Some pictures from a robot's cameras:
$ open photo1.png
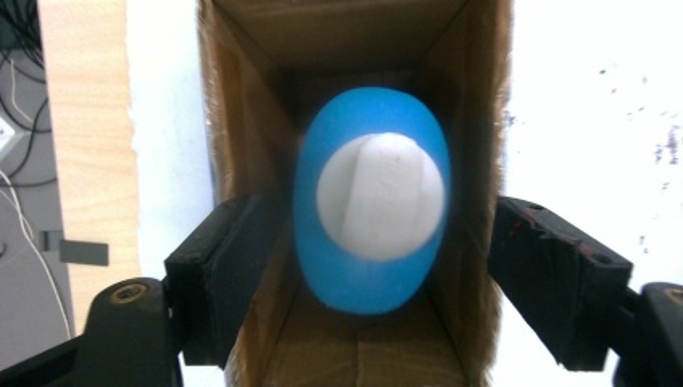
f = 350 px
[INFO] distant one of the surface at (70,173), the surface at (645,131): The surface at (70,173).
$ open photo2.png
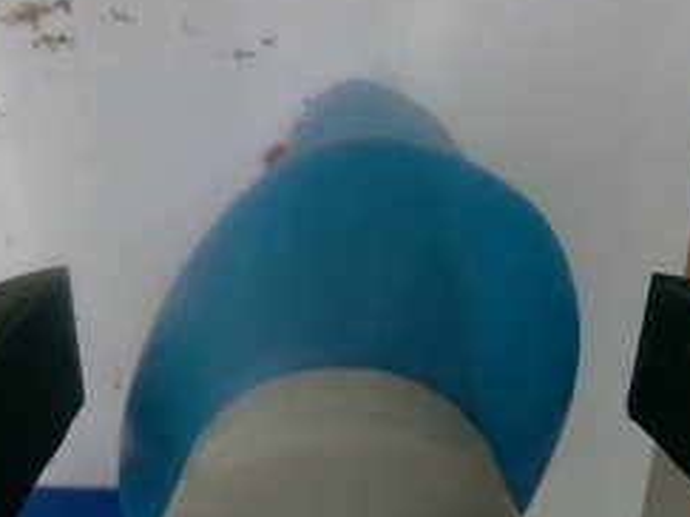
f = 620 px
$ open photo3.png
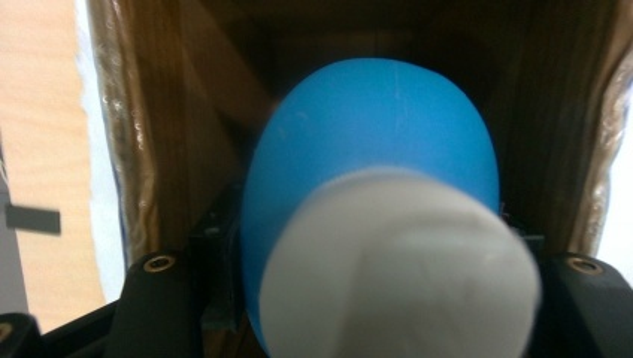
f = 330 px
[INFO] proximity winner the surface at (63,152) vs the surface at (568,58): The surface at (568,58).
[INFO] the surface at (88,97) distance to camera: 23.8 centimetres.
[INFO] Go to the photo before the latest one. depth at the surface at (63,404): 9.0 centimetres.
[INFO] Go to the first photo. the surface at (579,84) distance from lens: 26.0 centimetres.
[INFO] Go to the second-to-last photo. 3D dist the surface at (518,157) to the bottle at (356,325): 17.6 centimetres.
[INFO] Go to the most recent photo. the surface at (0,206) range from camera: 26.4 centimetres.
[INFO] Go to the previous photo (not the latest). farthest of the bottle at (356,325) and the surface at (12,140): The surface at (12,140).
